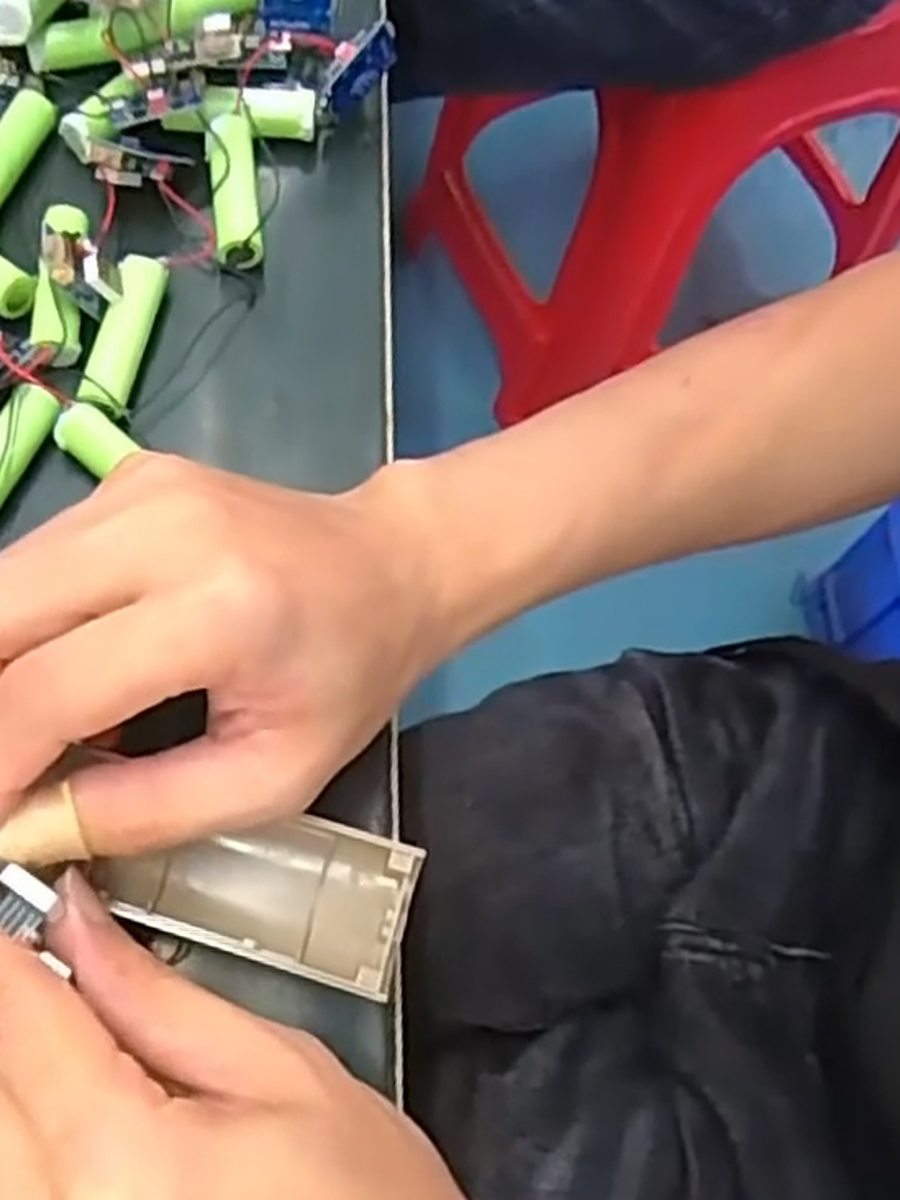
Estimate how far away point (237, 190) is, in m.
0.338
